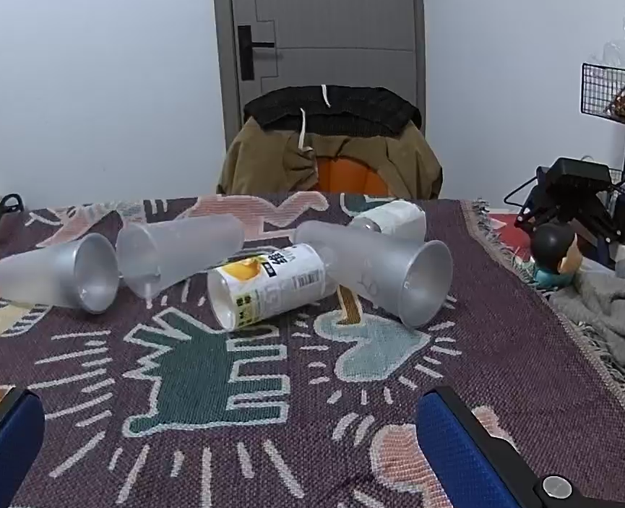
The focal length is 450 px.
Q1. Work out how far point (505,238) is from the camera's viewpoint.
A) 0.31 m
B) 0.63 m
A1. B)

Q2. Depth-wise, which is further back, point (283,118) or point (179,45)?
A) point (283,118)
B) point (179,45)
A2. B)

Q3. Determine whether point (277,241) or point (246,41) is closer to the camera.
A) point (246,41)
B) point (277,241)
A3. B)

